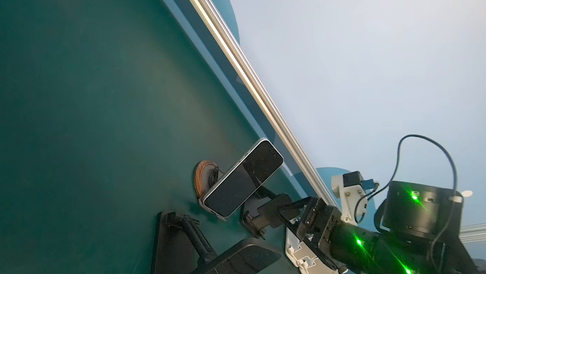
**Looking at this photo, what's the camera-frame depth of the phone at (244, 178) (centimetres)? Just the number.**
38.3

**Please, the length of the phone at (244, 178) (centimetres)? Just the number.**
14.5

